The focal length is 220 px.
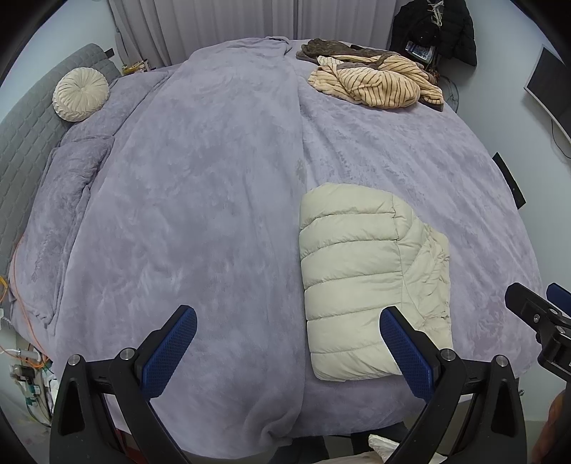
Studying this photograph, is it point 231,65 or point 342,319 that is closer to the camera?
point 342,319

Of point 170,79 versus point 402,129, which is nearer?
point 402,129

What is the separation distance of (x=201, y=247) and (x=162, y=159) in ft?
1.015

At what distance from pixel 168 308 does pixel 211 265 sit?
113 millimetres

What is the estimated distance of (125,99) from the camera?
707 millimetres

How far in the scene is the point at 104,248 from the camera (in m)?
0.376

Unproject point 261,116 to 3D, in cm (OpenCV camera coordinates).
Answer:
(-7.1, -35.4, 53.7)

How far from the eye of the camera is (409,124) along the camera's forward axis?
558mm

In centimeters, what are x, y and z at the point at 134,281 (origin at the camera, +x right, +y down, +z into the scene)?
(-30.0, 7.6, 35.2)

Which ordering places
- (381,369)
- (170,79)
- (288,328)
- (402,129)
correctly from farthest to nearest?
(170,79), (402,129), (288,328), (381,369)

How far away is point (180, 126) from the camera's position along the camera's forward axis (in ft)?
1.773

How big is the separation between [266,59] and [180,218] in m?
0.854

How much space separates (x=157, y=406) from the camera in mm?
254

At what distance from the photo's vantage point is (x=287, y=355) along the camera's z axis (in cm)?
30.6

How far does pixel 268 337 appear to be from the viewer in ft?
1.051

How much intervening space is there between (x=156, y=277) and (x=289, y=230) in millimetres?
266

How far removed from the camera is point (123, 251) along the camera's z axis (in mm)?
376

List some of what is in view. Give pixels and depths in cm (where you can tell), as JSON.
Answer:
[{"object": "cream quilted puffer jacket", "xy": [371, 281], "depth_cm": 29.5}, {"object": "grey headboard", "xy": [21, 142]}, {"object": "round cream cushion", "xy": [80, 95]}, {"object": "lilac blanket", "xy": [200, 199], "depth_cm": 42.4}]
